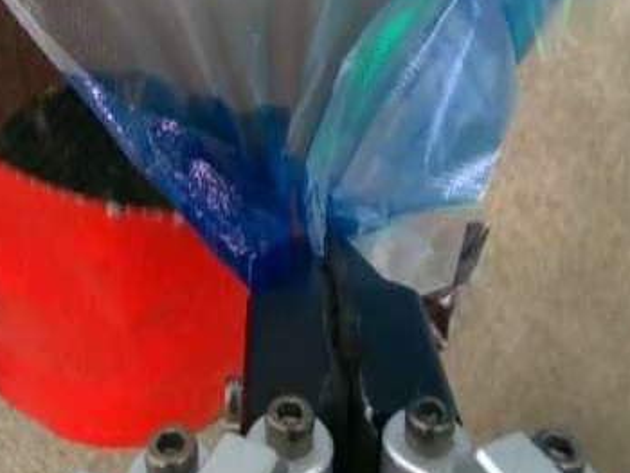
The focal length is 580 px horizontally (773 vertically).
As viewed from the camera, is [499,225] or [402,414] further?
[499,225]

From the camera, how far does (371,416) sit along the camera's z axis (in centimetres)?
9.4

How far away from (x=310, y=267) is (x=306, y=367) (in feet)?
0.094

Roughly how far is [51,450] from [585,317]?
41.9cm

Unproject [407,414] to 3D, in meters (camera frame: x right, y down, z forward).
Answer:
(0.014, 0.020, 0.090)

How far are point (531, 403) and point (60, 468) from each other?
35.2 cm

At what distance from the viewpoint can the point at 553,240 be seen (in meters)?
0.503

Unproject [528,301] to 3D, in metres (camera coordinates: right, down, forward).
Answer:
(0.170, 0.039, 0.478)

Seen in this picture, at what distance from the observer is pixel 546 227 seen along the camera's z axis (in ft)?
1.668

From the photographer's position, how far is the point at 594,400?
1.448 ft

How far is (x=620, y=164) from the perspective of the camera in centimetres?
53.4

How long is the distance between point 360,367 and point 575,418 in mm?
388

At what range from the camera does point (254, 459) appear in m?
0.078

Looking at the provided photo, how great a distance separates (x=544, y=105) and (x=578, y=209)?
9.0 centimetres

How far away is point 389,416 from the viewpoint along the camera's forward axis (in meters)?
0.094

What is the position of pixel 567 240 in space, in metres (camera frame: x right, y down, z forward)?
(0.210, 0.003, 0.503)

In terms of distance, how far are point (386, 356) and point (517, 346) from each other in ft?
1.273

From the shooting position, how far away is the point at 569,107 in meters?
0.563

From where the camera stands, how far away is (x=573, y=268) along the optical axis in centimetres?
49.1
